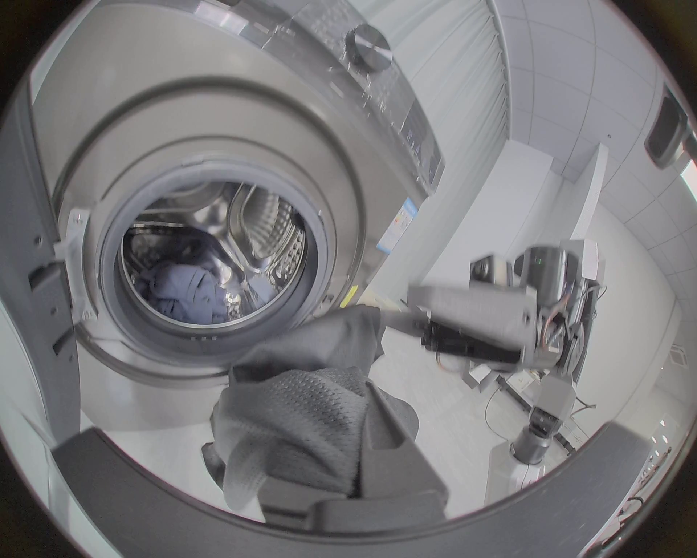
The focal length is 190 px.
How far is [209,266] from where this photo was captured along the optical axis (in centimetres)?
49.3

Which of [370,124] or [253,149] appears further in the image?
[370,124]

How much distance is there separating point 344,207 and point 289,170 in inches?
3.92

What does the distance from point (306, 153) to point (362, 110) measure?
3.26 inches

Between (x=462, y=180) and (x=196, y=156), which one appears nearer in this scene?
(x=196, y=156)

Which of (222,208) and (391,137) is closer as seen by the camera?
(391,137)

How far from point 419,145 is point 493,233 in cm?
244.3

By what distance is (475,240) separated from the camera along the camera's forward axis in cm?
208.4

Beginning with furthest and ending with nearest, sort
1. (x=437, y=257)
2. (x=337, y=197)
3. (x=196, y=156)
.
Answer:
(x=437, y=257) > (x=337, y=197) > (x=196, y=156)

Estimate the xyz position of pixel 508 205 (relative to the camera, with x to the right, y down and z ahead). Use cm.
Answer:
(203.8, -93.7, 184.0)

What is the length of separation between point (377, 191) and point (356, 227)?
66 millimetres

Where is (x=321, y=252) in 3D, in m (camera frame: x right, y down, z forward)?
(-0.040, -0.040, 0.284)

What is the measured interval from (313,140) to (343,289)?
0.894ft

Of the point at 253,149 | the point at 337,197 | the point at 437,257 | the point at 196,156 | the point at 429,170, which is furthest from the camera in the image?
the point at 437,257

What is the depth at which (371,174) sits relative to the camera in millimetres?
242

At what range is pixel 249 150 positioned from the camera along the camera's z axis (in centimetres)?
14.9

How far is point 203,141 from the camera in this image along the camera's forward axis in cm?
11.8

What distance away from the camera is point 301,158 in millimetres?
185

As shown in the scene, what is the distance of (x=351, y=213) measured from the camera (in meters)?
0.277

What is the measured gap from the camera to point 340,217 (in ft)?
0.891

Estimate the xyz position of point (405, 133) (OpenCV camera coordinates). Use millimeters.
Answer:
(81, -206, 220)

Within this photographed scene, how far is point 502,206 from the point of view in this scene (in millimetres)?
1880

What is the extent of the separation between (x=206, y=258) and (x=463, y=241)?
2.578m
